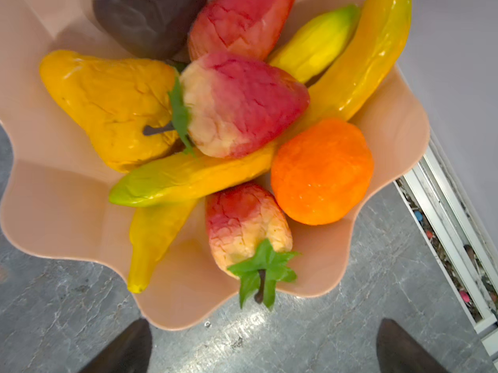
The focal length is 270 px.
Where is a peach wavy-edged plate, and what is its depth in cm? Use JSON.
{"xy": [0, 31], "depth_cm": 14.2}
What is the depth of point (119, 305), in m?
0.23
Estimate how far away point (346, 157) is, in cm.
13.1
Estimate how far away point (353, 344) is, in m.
0.24
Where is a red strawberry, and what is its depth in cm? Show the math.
Position in the image: (239, 24)
Endpoints: (196, 16), (287, 16)
Size in the image = 287 − 196 = 91 px
Physical size ≈ 5.2 cm
Depth = focal length × physical size / size in the image = 270 × 5.2 / 91 = 15.4 cm
